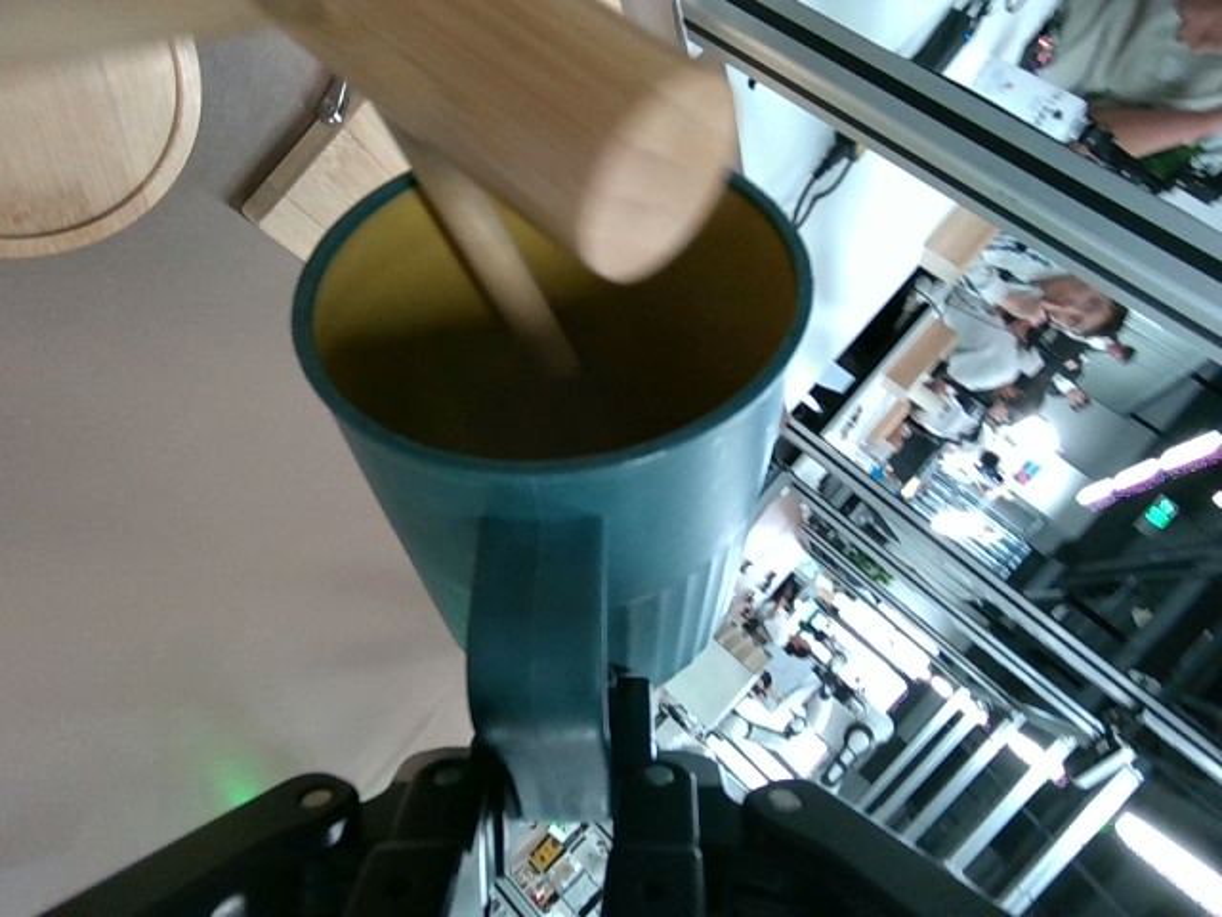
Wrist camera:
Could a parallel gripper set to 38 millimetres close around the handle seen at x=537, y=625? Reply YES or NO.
YES.
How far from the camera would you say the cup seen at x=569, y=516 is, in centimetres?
10.2 centimetres.
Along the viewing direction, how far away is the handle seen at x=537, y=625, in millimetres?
97 millimetres.
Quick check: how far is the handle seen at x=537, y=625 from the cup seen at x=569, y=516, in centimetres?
1.5 centimetres.
